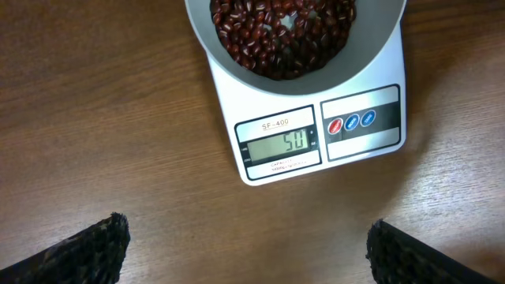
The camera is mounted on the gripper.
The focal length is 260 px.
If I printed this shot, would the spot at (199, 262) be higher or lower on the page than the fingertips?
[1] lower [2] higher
1
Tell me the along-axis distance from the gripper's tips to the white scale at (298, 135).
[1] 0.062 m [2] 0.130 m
2
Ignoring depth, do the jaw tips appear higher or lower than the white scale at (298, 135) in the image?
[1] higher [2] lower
2
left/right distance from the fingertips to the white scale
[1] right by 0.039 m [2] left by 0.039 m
1
